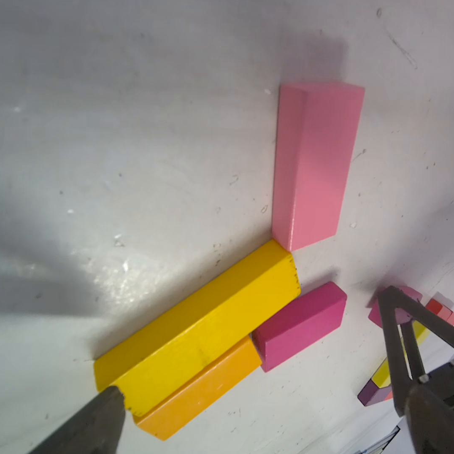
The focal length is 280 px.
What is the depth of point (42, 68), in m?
0.065
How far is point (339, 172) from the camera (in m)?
0.115
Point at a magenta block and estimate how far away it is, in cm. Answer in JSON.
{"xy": [374, 309], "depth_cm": 24.0}
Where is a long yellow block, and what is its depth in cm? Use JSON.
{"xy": [163, 355], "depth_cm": 11.2}
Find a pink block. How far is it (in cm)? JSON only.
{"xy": [318, 109], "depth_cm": 9.5}
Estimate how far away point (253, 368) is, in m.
0.153
